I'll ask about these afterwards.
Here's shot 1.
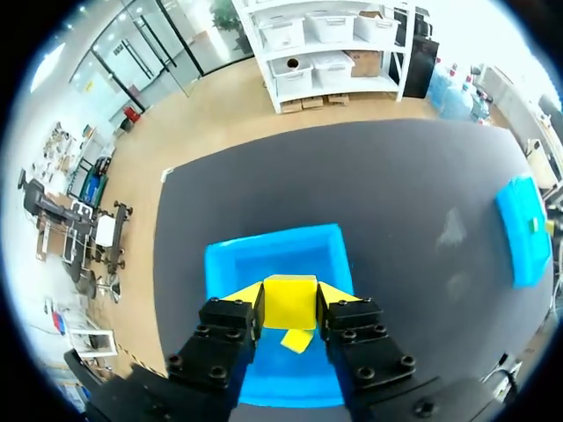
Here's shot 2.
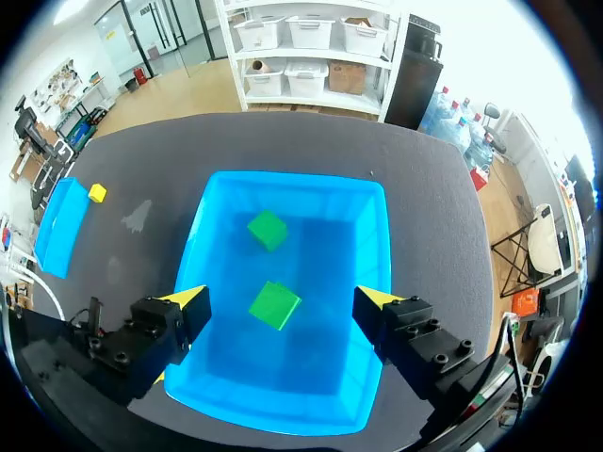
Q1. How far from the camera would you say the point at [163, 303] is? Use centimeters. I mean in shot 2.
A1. approximately 6.8cm

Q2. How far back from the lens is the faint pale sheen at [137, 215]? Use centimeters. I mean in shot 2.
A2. approximately 26.3cm

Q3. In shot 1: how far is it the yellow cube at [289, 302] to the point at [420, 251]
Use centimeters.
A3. approximately 23.3cm

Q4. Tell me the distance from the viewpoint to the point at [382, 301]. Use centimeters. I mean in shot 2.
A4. approximately 8.2cm

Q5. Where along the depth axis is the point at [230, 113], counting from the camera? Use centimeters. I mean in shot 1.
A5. approximately 154.1cm

